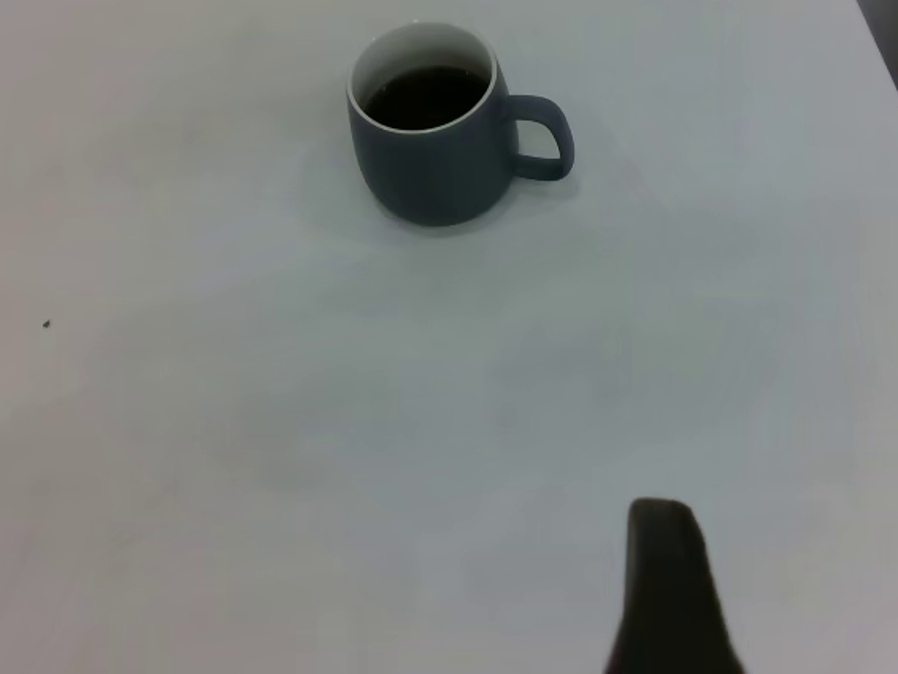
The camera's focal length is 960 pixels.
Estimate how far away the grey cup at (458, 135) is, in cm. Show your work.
True size: about 11.3 cm
Edges: (409, 26), (491, 207)
Size in pixels = sqrt((491 - 409)^2 + (207 - 26)^2) = 199 px
Distance = focal length * true size / size in pixels = 960 * 11.3 / 199 = 54.5 cm
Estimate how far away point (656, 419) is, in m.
0.501
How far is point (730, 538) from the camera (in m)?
0.468
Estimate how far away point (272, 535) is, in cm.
48.3
